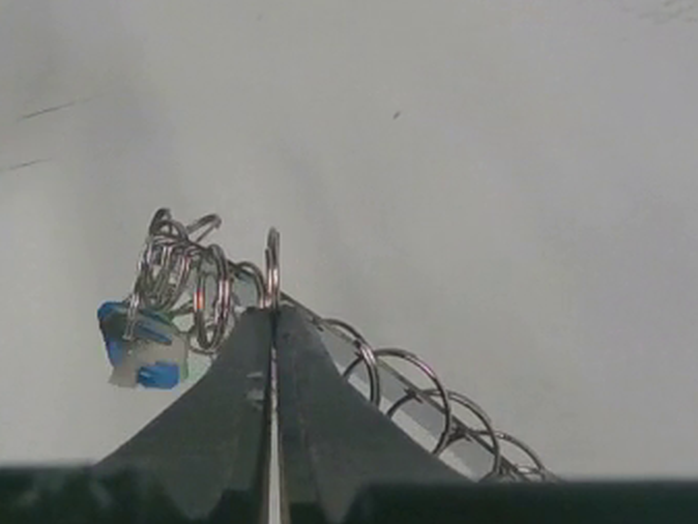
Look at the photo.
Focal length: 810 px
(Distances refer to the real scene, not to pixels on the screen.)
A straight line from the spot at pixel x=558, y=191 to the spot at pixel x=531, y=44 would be 4.6 inches long.
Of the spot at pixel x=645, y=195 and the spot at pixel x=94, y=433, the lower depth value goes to the spot at pixel x=94, y=433.
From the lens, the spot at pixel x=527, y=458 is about 14.9 inches away.
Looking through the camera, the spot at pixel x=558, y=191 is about 18.0 inches away.
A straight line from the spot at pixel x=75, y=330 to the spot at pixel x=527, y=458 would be 9.2 inches long.
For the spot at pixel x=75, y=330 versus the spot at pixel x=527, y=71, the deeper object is the spot at pixel x=527, y=71.
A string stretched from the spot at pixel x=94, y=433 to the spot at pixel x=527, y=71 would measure 13.1 inches.
